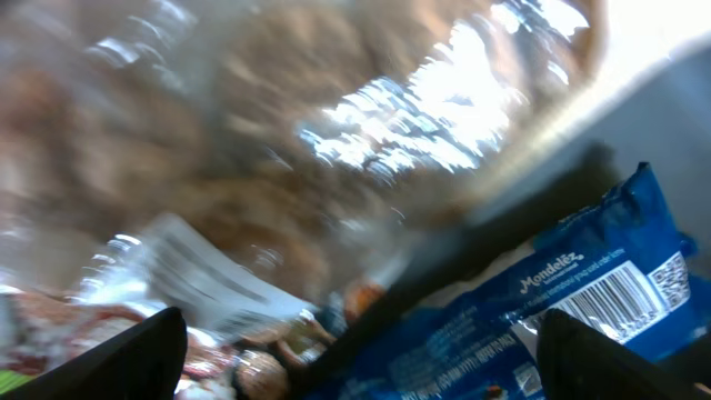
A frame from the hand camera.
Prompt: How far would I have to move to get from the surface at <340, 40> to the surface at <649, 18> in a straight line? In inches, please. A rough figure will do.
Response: Roughly 5 inches.

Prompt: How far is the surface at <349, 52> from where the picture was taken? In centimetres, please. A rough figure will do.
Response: Close to 14 centimetres.

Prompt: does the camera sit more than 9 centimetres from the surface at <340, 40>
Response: Yes

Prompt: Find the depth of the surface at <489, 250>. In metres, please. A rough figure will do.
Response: It's roughly 0.16 metres from the lens.

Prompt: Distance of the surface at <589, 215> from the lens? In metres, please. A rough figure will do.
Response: Maybe 0.13 metres.

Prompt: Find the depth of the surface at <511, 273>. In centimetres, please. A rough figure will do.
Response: I'd say 13 centimetres.

